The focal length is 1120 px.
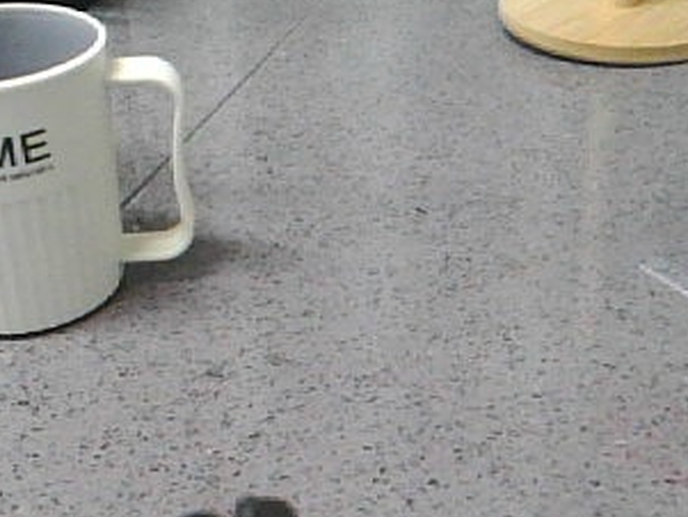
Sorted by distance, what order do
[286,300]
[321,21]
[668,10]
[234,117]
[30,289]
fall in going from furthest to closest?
1. [321,21]
2. [668,10]
3. [234,117]
4. [286,300]
5. [30,289]

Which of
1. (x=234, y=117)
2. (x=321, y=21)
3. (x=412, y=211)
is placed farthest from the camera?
(x=321, y=21)

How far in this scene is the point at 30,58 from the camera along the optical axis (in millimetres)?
394

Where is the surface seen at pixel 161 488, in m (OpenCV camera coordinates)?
(-0.052, 0.066, 0.316)

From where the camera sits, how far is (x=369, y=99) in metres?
0.56

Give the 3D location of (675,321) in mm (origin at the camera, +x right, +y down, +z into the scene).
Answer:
(109, 21, 384)

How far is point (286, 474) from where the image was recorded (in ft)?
1.05

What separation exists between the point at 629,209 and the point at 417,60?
18.7 centimetres

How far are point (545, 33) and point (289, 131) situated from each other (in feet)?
0.51

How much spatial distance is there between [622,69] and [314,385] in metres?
0.30

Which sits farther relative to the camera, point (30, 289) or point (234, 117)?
point (234, 117)

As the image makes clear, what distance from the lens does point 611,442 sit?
33.1cm

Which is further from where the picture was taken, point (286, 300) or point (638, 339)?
point (286, 300)

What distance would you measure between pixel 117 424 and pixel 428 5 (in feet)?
1.35

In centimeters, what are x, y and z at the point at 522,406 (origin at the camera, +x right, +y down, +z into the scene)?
(5.4, 4.5, 34.6)

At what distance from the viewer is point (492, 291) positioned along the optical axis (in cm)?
40.4

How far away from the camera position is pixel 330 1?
692mm

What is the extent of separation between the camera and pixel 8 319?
377 mm

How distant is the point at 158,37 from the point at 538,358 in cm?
36.9

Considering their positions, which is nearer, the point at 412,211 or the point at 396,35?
the point at 412,211

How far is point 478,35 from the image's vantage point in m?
0.63

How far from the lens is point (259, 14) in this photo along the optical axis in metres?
0.68

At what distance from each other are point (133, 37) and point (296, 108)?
152mm
